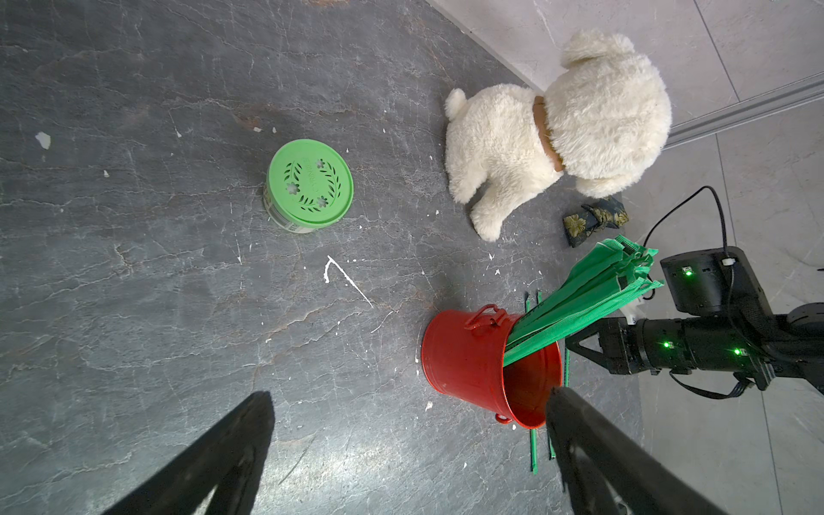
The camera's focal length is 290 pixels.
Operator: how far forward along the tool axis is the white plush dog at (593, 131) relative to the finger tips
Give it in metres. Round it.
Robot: 0.24 m.
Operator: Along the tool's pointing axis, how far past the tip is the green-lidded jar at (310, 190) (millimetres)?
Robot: 162 mm.
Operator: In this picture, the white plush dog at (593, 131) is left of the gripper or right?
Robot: Right.
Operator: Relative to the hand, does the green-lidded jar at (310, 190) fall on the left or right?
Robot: Left.
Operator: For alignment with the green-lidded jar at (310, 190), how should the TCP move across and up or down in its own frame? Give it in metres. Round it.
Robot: 0.08 m to the left / 0.02 m up.
